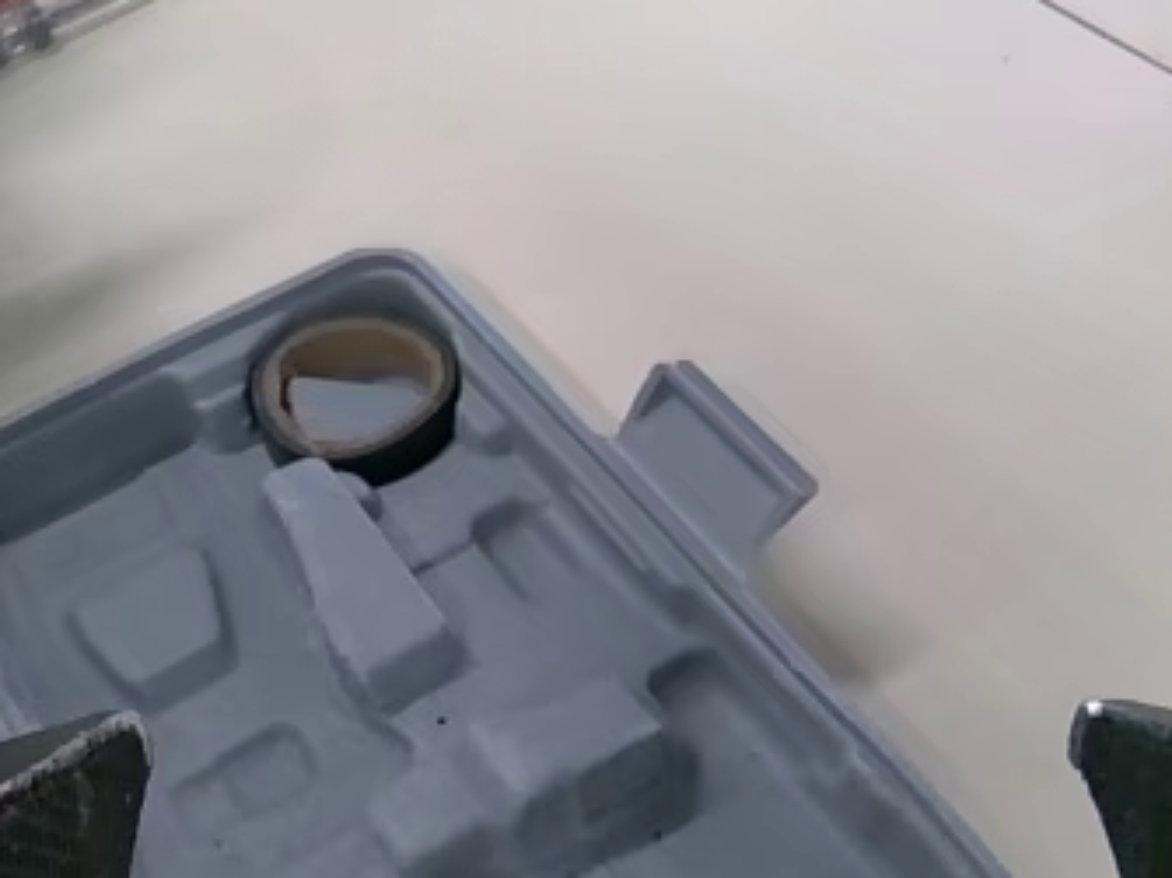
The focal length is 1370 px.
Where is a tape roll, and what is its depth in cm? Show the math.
Pixel: (341, 351)
Opposite edges: (250, 402), (456, 402)
Size in pixels = 456 - 250 = 206 px
True size ~ 4.3 cm
Depth = focal length * true size / size in pixels = 1370 * 4.3 / 206 = 28.6 cm
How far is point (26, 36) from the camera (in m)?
0.389
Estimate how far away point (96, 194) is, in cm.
34.7
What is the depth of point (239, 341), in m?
0.283
